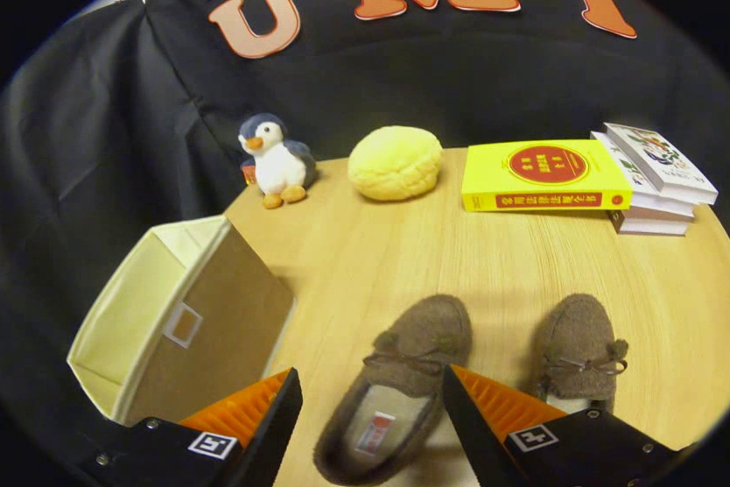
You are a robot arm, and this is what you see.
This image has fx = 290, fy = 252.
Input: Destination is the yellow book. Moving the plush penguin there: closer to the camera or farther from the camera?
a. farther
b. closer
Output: b.
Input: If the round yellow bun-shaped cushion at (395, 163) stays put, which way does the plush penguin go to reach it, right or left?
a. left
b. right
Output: b.
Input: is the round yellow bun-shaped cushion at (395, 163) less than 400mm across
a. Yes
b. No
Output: a.
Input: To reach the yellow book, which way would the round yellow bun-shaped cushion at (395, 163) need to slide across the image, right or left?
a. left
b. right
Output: b.
